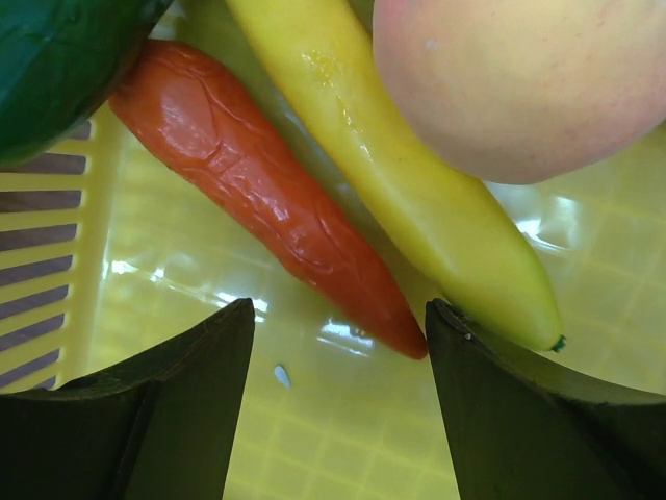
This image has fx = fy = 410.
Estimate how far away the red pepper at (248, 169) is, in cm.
13.3
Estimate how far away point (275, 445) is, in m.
0.194
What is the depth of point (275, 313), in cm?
17.9
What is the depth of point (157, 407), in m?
0.072
